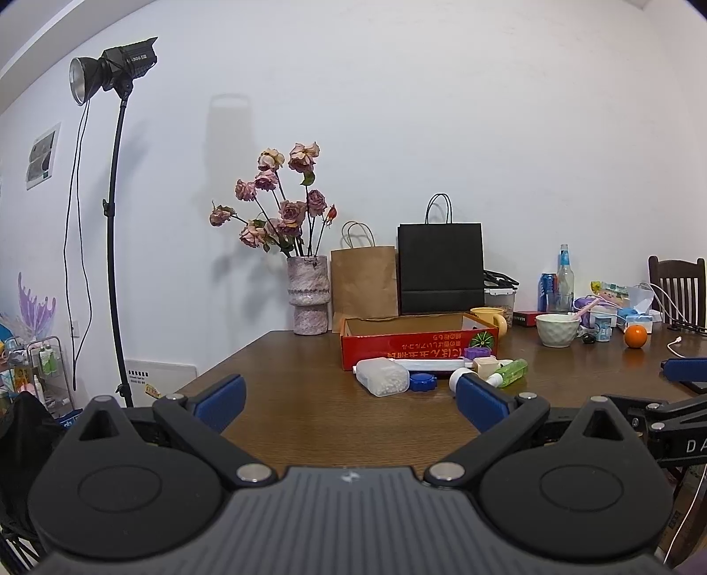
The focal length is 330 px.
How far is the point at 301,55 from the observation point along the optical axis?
1.03 meters

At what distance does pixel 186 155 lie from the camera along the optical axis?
110.6 centimetres

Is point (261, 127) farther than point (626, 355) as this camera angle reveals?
Yes

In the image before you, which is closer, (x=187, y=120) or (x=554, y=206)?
(x=554, y=206)

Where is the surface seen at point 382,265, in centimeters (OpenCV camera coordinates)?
(9.6, -9.0, 101.0)

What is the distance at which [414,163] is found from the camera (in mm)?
1033

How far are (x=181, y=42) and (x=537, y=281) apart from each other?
6.057 feet

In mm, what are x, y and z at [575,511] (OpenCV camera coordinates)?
(40, 39, 39)

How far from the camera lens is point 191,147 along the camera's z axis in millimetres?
1102

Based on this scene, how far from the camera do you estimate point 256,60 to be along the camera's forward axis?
1.04 meters

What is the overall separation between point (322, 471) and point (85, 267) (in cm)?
171.6

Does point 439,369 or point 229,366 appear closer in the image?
point 439,369

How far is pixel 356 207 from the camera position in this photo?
1066 mm

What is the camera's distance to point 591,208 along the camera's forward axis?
3.200ft

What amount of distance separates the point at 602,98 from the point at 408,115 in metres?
0.92

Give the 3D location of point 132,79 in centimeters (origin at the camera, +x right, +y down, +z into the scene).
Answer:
(-75.2, -73.9, 76.1)

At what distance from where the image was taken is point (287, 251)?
0.98m

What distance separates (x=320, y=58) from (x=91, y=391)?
6.158ft

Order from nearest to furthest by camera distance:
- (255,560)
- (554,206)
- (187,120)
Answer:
(255,560) → (554,206) → (187,120)

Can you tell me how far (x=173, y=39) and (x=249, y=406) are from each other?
167.0 cm

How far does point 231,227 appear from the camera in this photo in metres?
1.11

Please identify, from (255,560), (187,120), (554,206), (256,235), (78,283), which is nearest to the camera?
(255,560)

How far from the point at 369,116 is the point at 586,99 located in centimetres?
93.6
